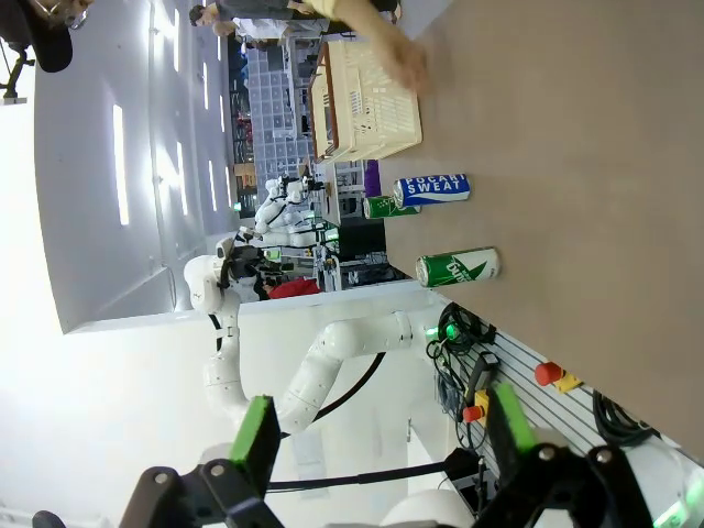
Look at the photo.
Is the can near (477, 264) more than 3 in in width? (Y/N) N
